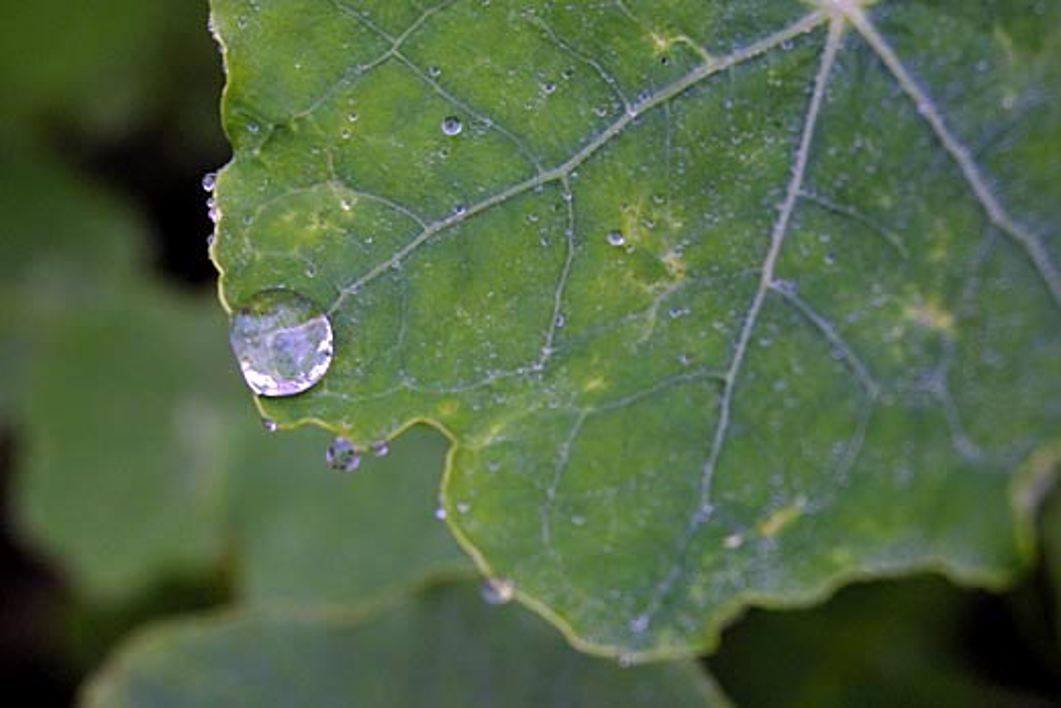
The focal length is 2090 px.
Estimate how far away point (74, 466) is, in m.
0.17
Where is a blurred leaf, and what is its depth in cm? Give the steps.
Position in the image: (205, 470)
Endpoints: (29, 392), (462, 564)
Size in pixels = √((462 - 29)² + (564 - 392)²) = 466 px
Real size ≈ 3.7 cm
Distance = focal length · real size / size in pixels = 2090 · 3.7 / 466 = 16.6 cm
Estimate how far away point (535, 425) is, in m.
0.10
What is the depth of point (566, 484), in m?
0.10
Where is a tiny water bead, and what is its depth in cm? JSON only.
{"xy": [282, 341], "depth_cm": 9.9}
